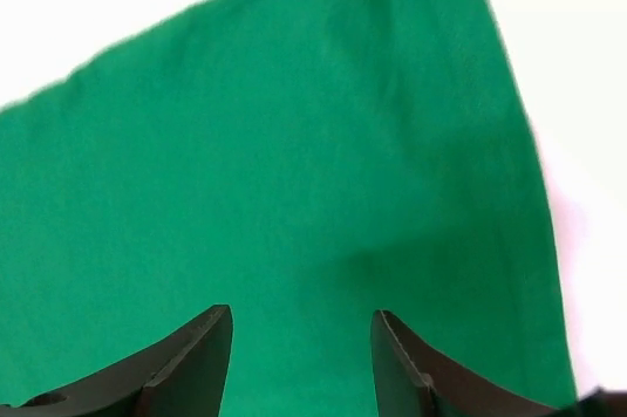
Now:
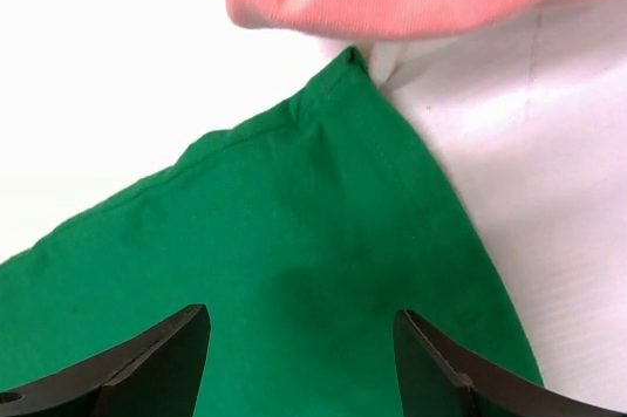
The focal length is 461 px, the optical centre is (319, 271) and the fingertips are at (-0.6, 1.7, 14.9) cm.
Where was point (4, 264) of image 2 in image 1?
[37, 94]
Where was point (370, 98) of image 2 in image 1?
out of view
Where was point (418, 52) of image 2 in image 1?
out of view
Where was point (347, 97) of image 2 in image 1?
out of view
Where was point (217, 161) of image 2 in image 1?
out of view
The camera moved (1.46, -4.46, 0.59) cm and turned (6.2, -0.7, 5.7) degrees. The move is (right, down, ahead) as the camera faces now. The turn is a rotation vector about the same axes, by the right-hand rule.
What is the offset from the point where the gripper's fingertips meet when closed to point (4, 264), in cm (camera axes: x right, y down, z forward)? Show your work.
In image 1: (37, 94)
Lens distortion: small
With the camera's turn undone = (37, 94) rotated by (-6.2, 0.7, -5.7) degrees = (40, 177)
Disparity in y = 177 − 264 = -87 px
Pixels from centre = 177 − 271 = -94 px
Depth = (focal length × move down − pixels from centre × move ahead) / disparity = (461 × (-4.46) − (-94) × 0.59) / (-87) = (-2056.06 − (-55.46)) / (-87) = -2000.6 / (-87) = 23.0 cm
Right of the camera ≈ -16.0 cm
Down from the camera ≈ -0.4 cm
Offset = (right, down, depth) − fingertips = (-16.0, -0.4, 23.0) − (-0.6, 1.7, 14.9) = (-15.4, -2.1, 8.1) cm
Between the fingers? no
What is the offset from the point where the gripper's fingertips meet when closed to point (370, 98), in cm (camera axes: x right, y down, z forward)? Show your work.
In image 1: out of view, so can't triangulate
Depth by eye ≈ 16.2 cm
Right of the camera = (x − centre x) × depth / focal length = (370 − 319) × 16.2 / 461 = 1.8 cm
Down from the camera = (y − centre y) × depth / focal length = (98 − 271) × 16.2 / 461 = -6.1 cm
Offset = (right, down, depth) − fingertips = (1.8, -6.1, 16.2) − (-0.6, 1.7, 14.9) = (2.4, -7.8, 1.3) cm
Between the fingers? no
